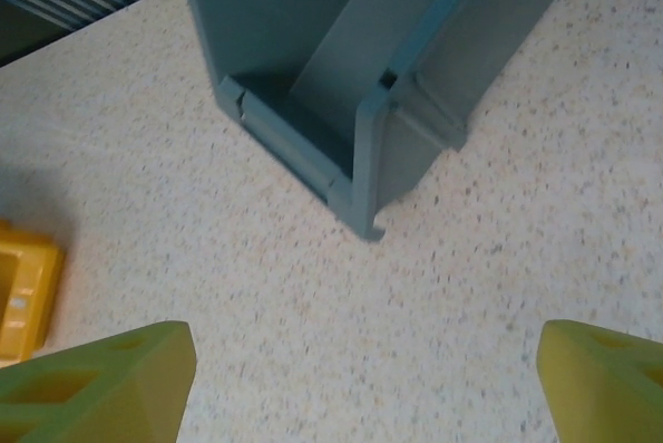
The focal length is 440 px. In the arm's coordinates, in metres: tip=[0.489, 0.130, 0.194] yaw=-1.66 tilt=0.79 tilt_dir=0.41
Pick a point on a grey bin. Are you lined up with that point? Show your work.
Grey bin: at (324, 31)
Going straight down, the gripper lands at: (500, 297)
Error right in the picture ≈ -0.108 m
Error up in the picture ≈ 0.190 m
Picture right, in the arm's axes = (cos(yaw), sin(yaw)) = (cos(-1.66), sin(-1.66)) = (-0.089, -0.996)
Picture up, in the arm's axes = (-sin(yaw), cos(yaw)) = (0.996, -0.089)
Move = error right × picture right + error up × picture up = -0.108 × (-0.089, -0.996) + 0.190 × (0.996, -0.089) = (0.199, 0.091) m
Goal = tip + move = (0.489, 0.130) + (0.199, 0.091) = (0.688, 0.221) m
Distance to move = √(0.199² + 0.091²) = 0.219 m
Lined up (within 0.02 m)? 0.219 ≥ 0.02, so no
